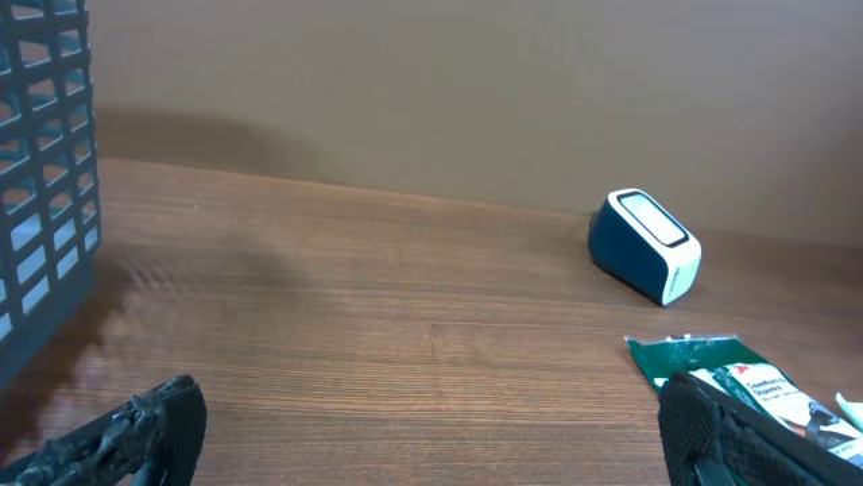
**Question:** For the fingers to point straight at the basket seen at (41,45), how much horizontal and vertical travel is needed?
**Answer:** Roughly 22.1 cm to the left and 6.5 cm up.

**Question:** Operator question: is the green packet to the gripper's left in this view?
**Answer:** nope

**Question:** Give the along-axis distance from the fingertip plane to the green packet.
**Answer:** 24.4 cm from the fingertips.

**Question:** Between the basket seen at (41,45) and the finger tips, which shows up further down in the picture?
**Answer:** In the picture, the finger tips appear further down.

